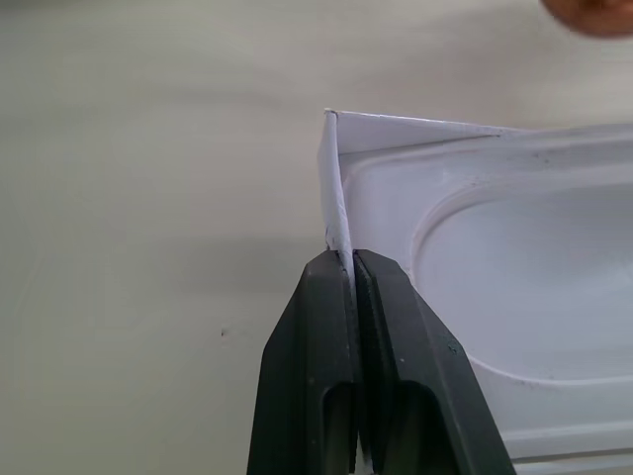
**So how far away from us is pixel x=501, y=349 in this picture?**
98 millimetres.

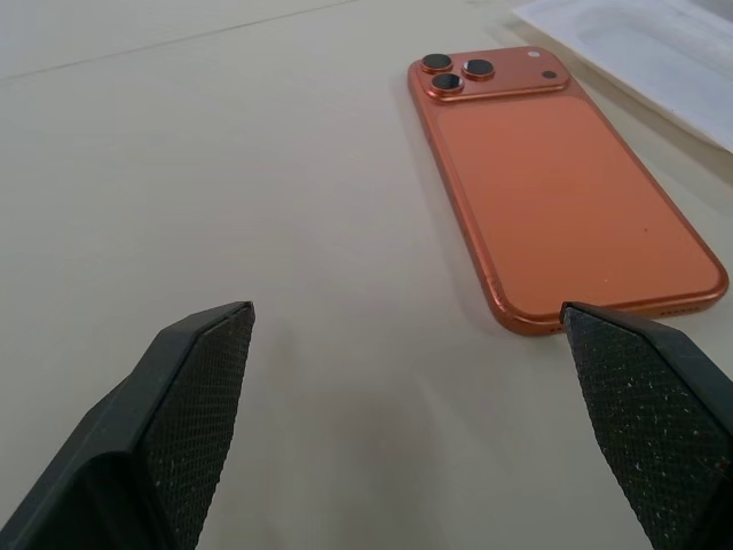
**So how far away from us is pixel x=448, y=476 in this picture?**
106 millimetres.

